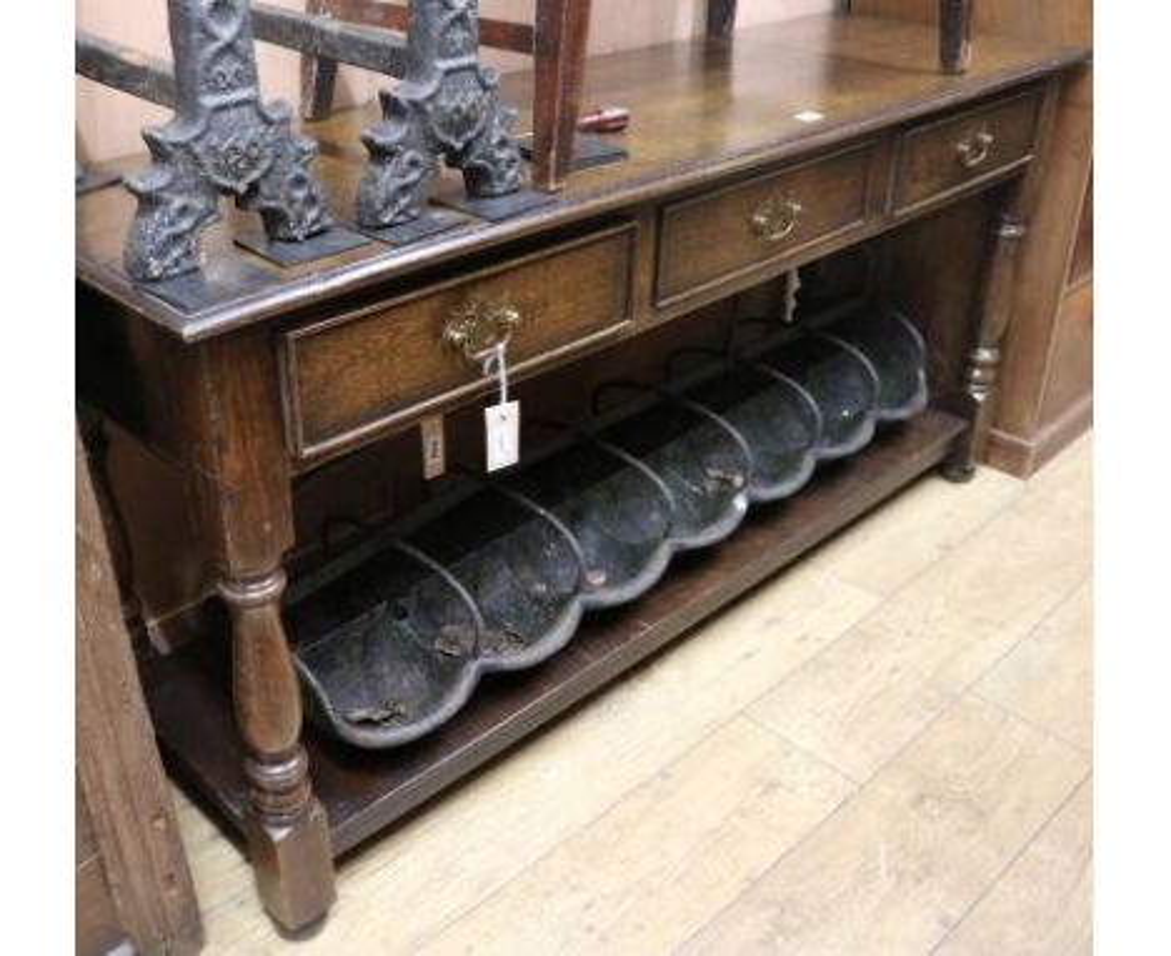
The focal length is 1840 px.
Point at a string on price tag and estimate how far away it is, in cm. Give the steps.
Location: (501, 416)
Edge pixels: (499, 344), (504, 466)
Apparent span = √((504 - 499)² + (466 - 344)²) = 122 px
Physical span ≈ 14.5 cm
Depth = focal length · physical span / apparent span = 1840 · 14.5 / 122 = 218.7 cm
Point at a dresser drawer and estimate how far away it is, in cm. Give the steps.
Location: (446, 339)
Edge pixels: (286, 406), (631, 264)
Apparent span = √((631 - 286)² + (406 - 264)²) = 373 px
Physical span ≈ 41.6 cm
Depth = focal length · physical span / apparent span = 1840 · 41.6 / 373 = 205.2 cm
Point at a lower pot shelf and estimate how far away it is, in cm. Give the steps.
Location: (536, 689)
Edge pixels: (206, 794), (964, 426)
Apparent span = √((964 - 206)² + (794 - 426)²) = 843 px
Physical span ≈ 114.0 cm
Depth = focal length · physical span / apparent span = 1840 · 114.0 / 843 = 248.8 cm
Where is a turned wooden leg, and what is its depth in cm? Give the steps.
Location: (253, 606)
Edge pixels: (223, 341), (294, 932)
Apparent span = √((294 - 223)² + (932 - 341)²) = 595 px
Physical span ≈ 65.3 cm
Depth = focal length · physical span / apparent span = 1840 · 65.3 / 595 = 201.9 cm
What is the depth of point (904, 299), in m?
3.343
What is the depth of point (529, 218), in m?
2.058
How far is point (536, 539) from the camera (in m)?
2.634
